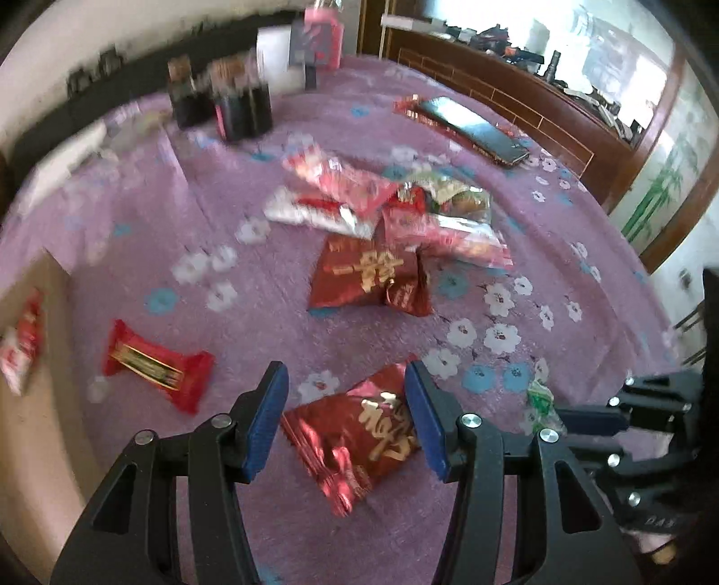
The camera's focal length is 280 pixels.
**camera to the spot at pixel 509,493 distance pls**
10.4 centimeters

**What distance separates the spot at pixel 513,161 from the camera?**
26.4 centimeters

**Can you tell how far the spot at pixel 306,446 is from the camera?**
10.9 centimeters

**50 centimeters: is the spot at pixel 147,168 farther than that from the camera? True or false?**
false

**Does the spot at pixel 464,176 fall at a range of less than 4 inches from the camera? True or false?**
false

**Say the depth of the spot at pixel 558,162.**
27.7 centimeters

